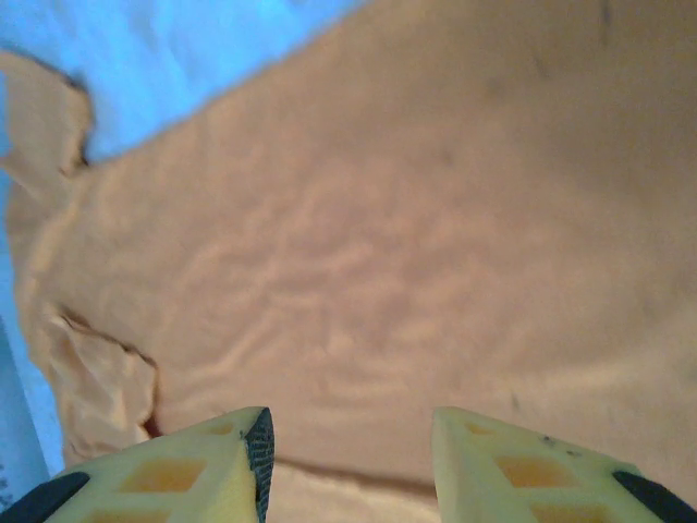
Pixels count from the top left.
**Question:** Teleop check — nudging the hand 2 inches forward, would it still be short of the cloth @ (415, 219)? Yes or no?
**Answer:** yes

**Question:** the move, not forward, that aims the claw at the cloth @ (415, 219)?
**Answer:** Approximately 1.1 inches to the right and 0.4 inches up.

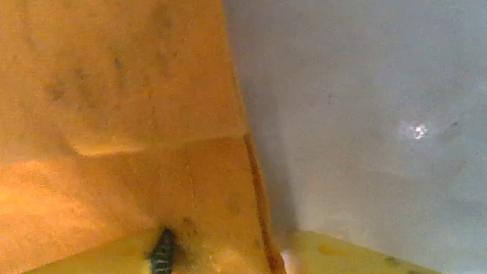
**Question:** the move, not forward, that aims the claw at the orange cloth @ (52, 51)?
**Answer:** Approximately 1.2 inches to the left and 1.9 inches up.

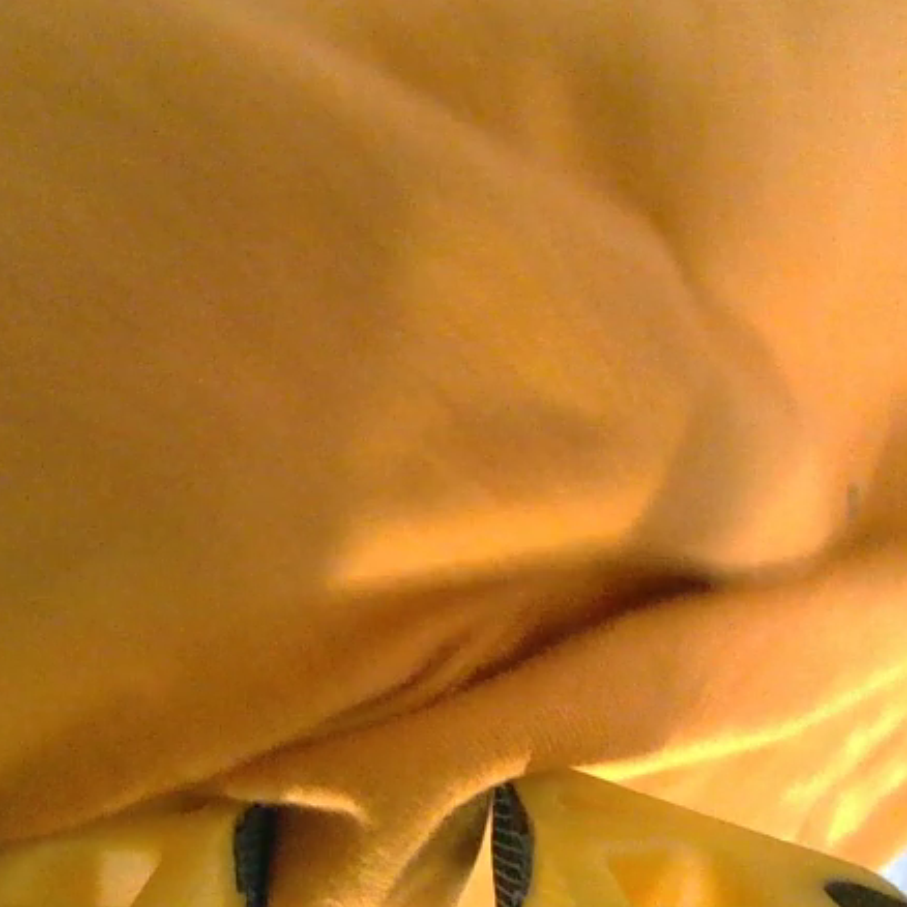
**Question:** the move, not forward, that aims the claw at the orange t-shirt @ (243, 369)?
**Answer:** Approximately 0.4 inches to the left and 2.1 inches up.

